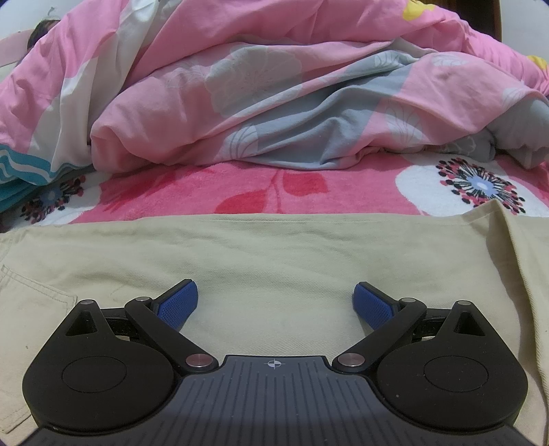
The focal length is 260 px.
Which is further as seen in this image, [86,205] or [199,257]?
[86,205]

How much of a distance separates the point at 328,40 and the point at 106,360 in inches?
13.32

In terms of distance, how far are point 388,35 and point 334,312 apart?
1.093ft

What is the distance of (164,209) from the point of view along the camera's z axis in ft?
0.72

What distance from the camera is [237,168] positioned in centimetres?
27.0

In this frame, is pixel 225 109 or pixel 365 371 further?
pixel 225 109

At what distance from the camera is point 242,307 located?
12.9 cm

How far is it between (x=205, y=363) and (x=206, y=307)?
0.07 meters

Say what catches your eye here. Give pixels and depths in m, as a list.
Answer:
- beige cotton trousers (275, 254): 0.157 m

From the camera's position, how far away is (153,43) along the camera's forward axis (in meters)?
0.18

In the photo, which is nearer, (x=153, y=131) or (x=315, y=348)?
(x=315, y=348)

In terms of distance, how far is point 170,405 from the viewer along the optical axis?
44mm

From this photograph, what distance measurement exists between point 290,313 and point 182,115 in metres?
0.21

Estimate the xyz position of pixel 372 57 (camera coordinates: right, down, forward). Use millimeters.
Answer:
(117, -202, 244)

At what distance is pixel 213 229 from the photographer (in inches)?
6.88

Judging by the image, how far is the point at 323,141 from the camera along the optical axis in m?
0.26

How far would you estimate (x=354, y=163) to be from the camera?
0.27 metres

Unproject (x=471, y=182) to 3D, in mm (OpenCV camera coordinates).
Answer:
(237, -53, 242)
